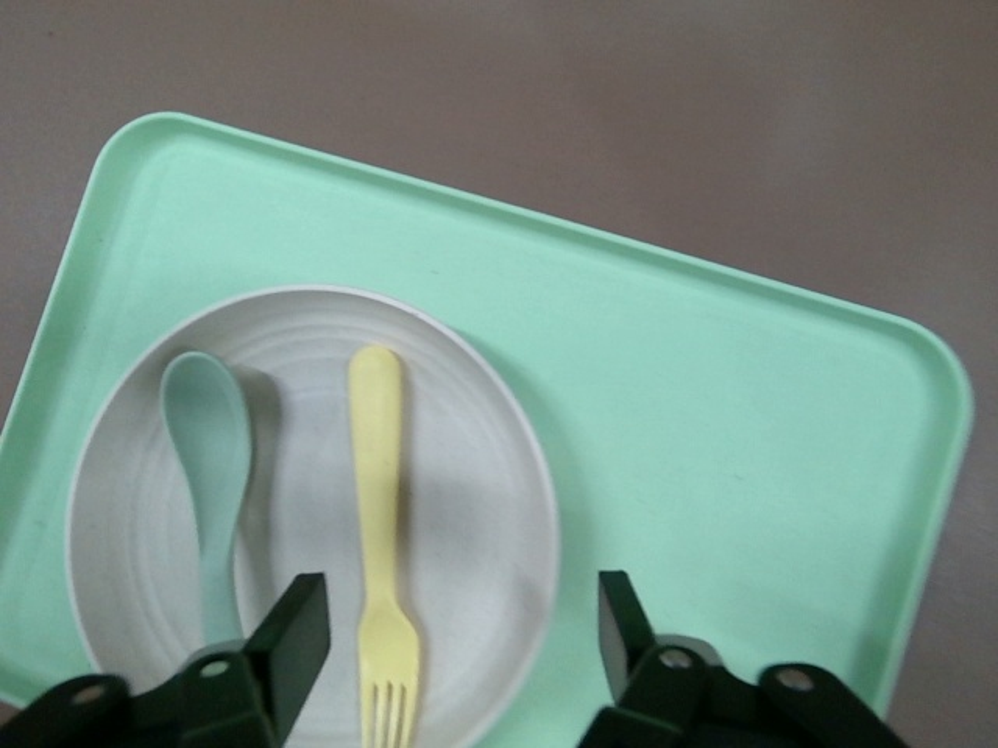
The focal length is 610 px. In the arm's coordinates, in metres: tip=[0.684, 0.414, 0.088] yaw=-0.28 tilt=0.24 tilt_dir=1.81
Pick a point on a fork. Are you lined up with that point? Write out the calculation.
Fork: at (385, 631)
Where the gripper would land: (499, 539)
Gap right in the picture ≈ -0.045 m
Gap up in the picture ≈ -0.036 m
Picture right, in the arm's axes = (cos(yaw), sin(yaw)) = (cos(-0.28), sin(-0.28)) = (0.961, -0.276)
Picture up, in the arm's axes = (-sin(yaw), cos(yaw)) = (0.276, 0.961)
Move = gap right × picture right + gap up × picture up = -0.045 × (0.961, -0.276) + (-0.036) × (0.276, 0.961) = (-0.053, -0.022) m
Goal = tip + move = (0.684, 0.414) + (-0.053, -0.022) = (0.631, 0.392) m
Distance to move = √((-0.053)² + (-0.022)²) = 0.057 m
Lined up (within 0.02 m)? 0.057 ≥ 0.02, so no
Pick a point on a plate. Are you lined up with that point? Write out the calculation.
Plate: at (479, 568)
Where the gripper would land: (499, 539)
Gap right in the picture ≈ -0.008 m
Gap up in the picture ≈ -0.012 m
Picture right, in the arm's axes = (cos(yaw), sin(yaw)) = (cos(-0.28), sin(-0.28)) = (0.961, -0.276)
Picture up, in the arm's axes = (-sin(yaw), cos(yaw)) = (0.276, 0.961)
Move = gap right × picture right + gap up × picture up = -0.008 × (0.961, -0.276) + (-0.012) × (0.276, 0.961) = (-0.011, -0.009) m
Goal = tip + move = (0.684, 0.414) + (-0.011, -0.009) = (0.673, 0.405) m
Distance to move = √((-0.011)² + (-0.009)²) = 0.014 m
Lined up (within 0.02 m)? 0.014 < 0.02, so yes
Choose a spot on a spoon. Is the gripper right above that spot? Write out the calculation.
Spoon: at (206, 413)
Where the gripper would land: (499, 539)
Gap right in the picture ≈ -0.118 m
Gap up in the picture ≈ 0.053 m
Picture right, in the arm's axes = (cos(yaw), sin(yaw)) = (cos(-0.28), sin(-0.28)) = (0.961, -0.276)
Picture up, in the arm's axes = (-sin(yaw), cos(yaw)) = (0.276, 0.961)
Move = gap right × picture right + gap up × picture up = -0.118 × (0.961, -0.276) + 0.053 × (0.276, 0.961) = (-0.099, 0.084) m
Goal = tip + move = (0.684, 0.414) + (-0.099, 0.084) = (0.585, 0.498) m
Distance to move = √((-0.099)² + 0.084²) = 0.130 m
Lined up (within 0.02 m)? 0.130 ≥ 0.02, so no
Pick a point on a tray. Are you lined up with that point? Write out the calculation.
Tray: at (753, 437)
Where the gripper would land: (499, 539)
Gap right in the picture ≈ 0.104 m
Gap up in the picture ≈ 0.040 m
Picture right, in the arm's axes = (cos(yaw), sin(yaw)) = (cos(-0.28), sin(-0.28)) = (0.961, -0.276)
Picture up, in the arm's axes = (-sin(yaw), cos(yaw)) = (0.276, 0.961)
Move = gap right × picture right + gap up × picture up = 0.104 × (0.961, -0.276) + 0.040 × (0.276, 0.961) = (0.111, 0.010) m
Goal = tip + move = (0.684, 0.414) + (0.111, 0.010) = (0.795, 0.424) m
Distance to move = √(0.111² + 0.010²) = 0.111 m
Lined up (within 0.02 m)? 0.111 ≥ 0.02, so no
